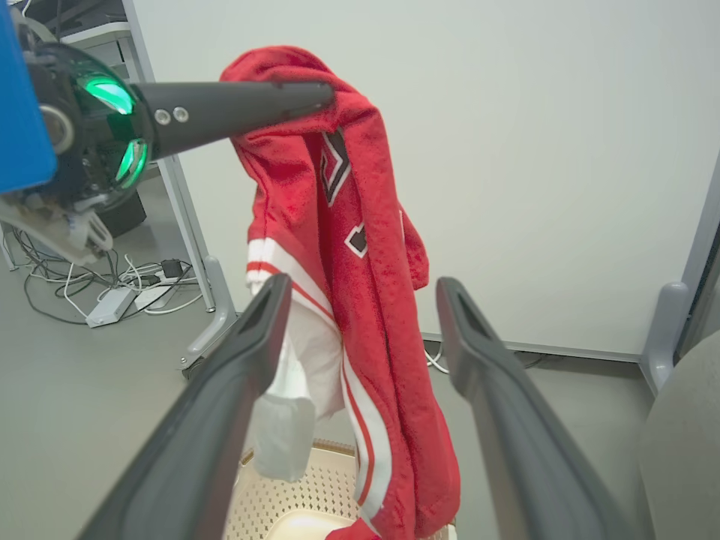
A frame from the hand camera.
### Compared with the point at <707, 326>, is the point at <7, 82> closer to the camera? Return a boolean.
true

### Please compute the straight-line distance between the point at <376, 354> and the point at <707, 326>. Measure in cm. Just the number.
73.9

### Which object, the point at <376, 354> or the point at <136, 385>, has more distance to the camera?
point at <136, 385>

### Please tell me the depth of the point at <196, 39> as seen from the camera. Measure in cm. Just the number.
65.4

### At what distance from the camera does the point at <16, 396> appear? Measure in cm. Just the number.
89.0

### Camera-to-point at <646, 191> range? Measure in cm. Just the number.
54.4

